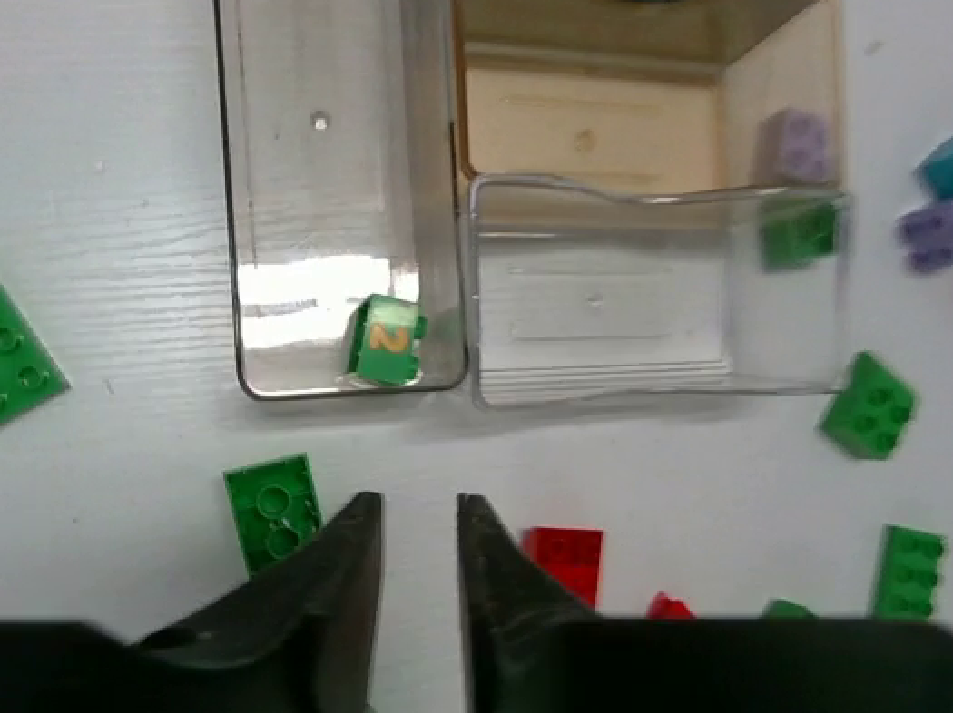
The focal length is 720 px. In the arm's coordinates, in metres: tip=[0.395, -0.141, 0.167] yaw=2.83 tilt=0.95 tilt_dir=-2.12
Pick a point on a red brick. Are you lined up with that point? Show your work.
Red brick: pixel (567, 561)
Spot straight below the gripper: (322, 481)
Error right in the image ≈ 0.008 m
Error up in the image ≈ -0.004 m
Image right, in the arm's axes = (cos(yaw), sin(yaw)) = (cos(2.83), sin(2.83)) = (-0.952, 0.307)
Image up, in the arm's axes = (-sin(yaw), cos(yaw)) = (-0.307, -0.952)
Move = error right · image right + error up · image up = 0.008 · (-0.952, 0.307) + (-0.004) · (-0.307, -0.952) = (-0.006, 0.006) m
New position = tip + move = (0.395, -0.141) + (-0.006, 0.006) = (0.389, -0.135) m
Distance to move = √((-0.006)² + 0.006²) = 0.008 m
Lined up (within 0.02 m)? 0.008 < 0.02, so yes
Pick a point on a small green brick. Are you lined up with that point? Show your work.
Small green brick: pixel (275, 510)
Spot straight below the gripper: (322, 481)
Error right in the image ≈ -0.021 m
Error up in the image ≈ -0.011 m
Image right, in the arm's axes = (cos(yaw), sin(yaw)) = (cos(2.83), sin(2.83)) = (-0.952, 0.307)
Image up, in the arm's axes = (-sin(yaw), cos(yaw)) = (-0.307, -0.952)
Move = error right · image right + error up · image up = -0.021 · (-0.952, 0.307) + (-0.011) · (-0.307, -0.952) = (0.023, 0.004) m
New position = tip + move = (0.395, -0.141) + (0.023, 0.004) = (0.418, -0.137) m
Distance to move = √(0.023² + 0.004²) = 0.023 m
Lined up (within 0.02 m)? 0.023 ≥ 0.02, so no
